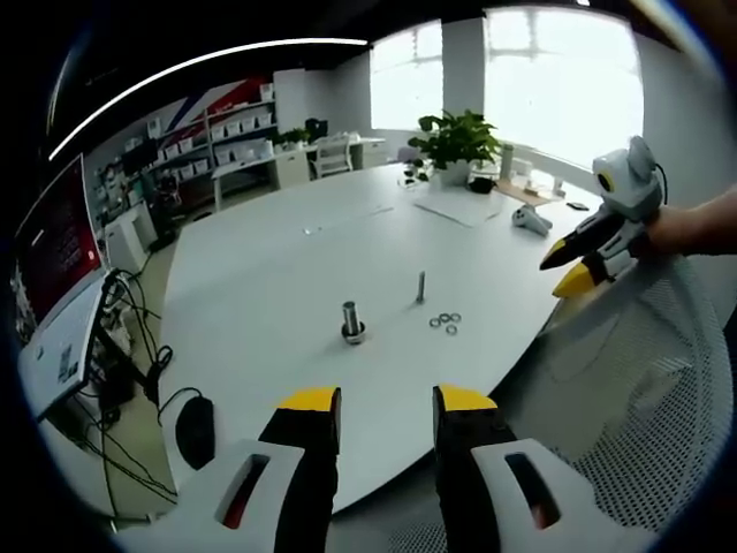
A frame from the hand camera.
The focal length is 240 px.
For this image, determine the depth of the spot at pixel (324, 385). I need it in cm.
Close to 30.3 centimetres.
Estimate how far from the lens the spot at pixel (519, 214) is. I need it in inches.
Looks like 26.4 inches.
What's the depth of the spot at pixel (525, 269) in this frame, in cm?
50.7 centimetres from the camera.
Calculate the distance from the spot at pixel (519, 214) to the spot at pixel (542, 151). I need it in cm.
It comes to 195.2 centimetres.
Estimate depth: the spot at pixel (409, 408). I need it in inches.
I'd estimate 10.9 inches.
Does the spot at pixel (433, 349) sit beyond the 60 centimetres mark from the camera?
No.
